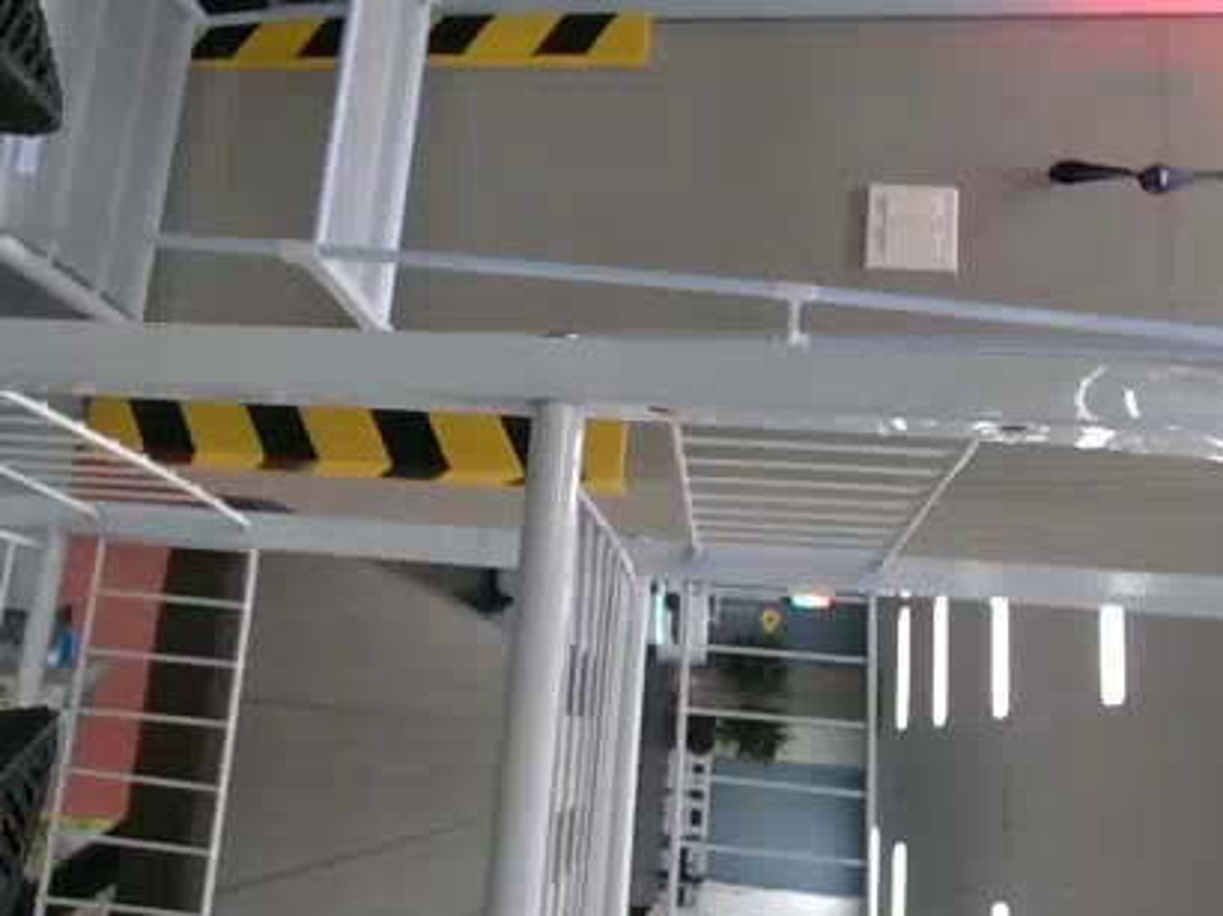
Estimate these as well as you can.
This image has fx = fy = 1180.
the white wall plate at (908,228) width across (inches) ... 5.0
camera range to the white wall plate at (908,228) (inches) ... 61.9
